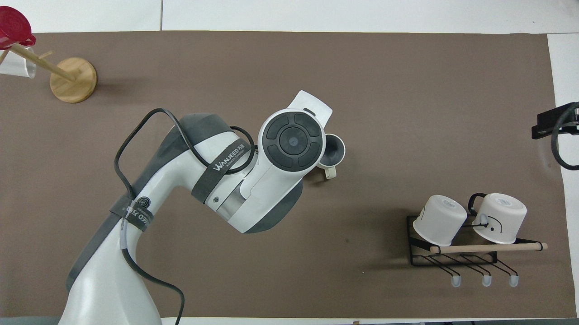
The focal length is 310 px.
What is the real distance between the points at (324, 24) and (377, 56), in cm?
18.0
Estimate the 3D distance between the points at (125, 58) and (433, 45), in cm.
88.4
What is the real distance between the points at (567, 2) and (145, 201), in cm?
124.1
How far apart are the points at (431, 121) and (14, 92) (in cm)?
118.4
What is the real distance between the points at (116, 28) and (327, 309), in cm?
99.2
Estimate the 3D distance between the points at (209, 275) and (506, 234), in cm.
72.6
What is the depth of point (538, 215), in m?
0.841
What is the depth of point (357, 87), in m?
0.881
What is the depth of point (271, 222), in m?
0.392
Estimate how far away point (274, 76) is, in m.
0.885
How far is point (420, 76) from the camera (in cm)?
88.2
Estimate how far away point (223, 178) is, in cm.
37.0
